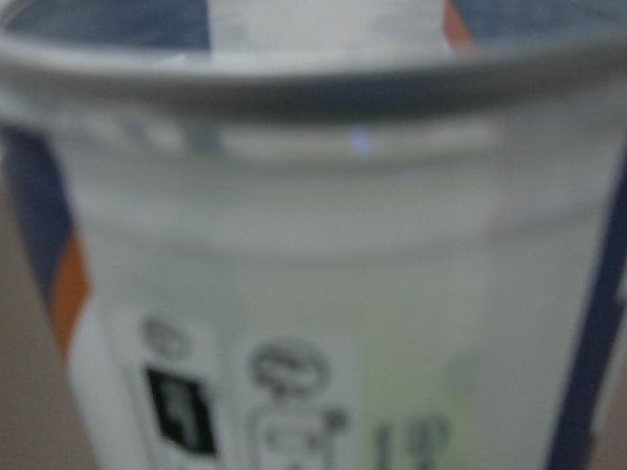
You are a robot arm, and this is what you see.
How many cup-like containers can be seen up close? Just one
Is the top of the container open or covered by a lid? The top appears to be open, with no lid on it.
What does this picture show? It is a blurry close-up of a pale cup-like container with a rounded rim, dark blue and orange areas on its sides, and small dark printed markings near the bottom.
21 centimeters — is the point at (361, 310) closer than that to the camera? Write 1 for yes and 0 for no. 1
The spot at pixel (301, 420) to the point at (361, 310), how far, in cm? about 1.7 centimeters
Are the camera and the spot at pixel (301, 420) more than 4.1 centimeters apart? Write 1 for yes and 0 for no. 1
